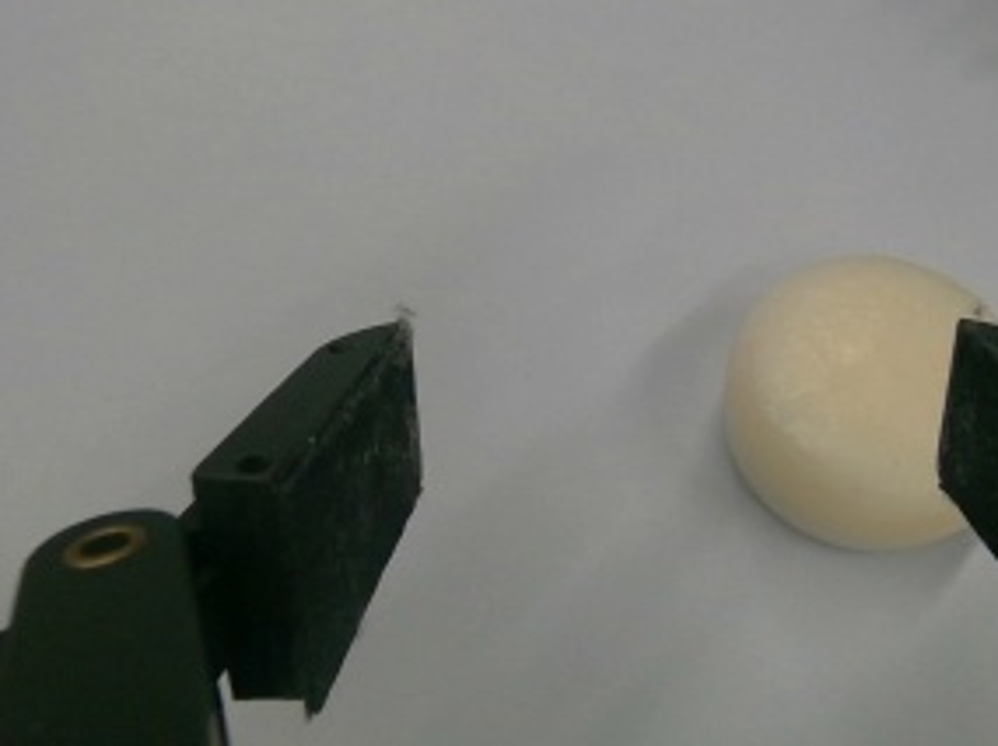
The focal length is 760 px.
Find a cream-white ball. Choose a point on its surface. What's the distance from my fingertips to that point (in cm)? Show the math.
Where the fingertips would meet: at (667, 376), depth ≈ 11.4 cm
Cream-white ball: at (842, 355), depth ≈ 16.6 cm
Forward = object depth − fingertip depth = 16.6 − 11.4 = 5.2 cm
Right of the fingertips ≈ 4.3 cm
Down from the fingertips ≈ -0.1 cm
Distance = √(forward² + right² + down²) = √(5.2² + 4.3² + (-0.1)²) = 6.7 cm
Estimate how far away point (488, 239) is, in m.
0.228
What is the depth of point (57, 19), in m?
0.286
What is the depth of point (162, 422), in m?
0.193
